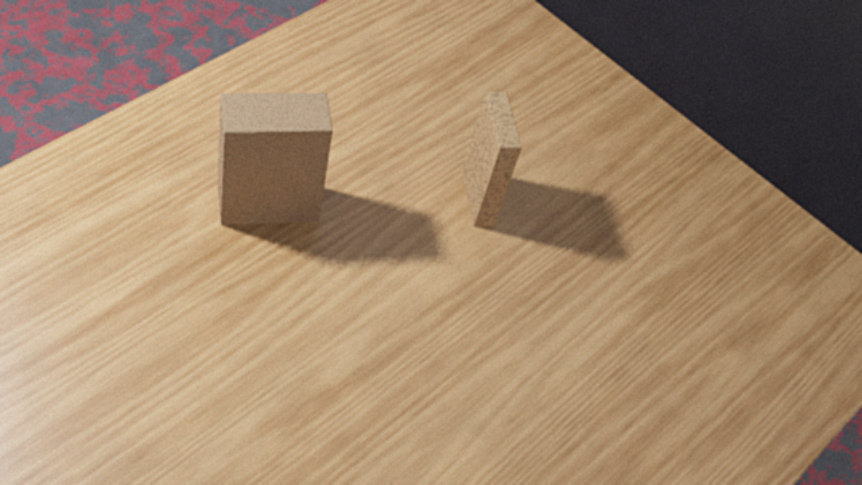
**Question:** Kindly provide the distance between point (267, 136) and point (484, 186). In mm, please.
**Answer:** 242 millimeters

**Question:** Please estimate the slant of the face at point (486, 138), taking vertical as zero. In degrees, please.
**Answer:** 0°

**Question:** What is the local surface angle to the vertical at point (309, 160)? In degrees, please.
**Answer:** 0°

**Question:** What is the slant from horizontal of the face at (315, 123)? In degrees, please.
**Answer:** 1°

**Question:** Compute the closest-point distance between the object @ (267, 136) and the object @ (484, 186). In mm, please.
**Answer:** 168 millimeters

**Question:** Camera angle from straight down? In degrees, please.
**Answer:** 38°

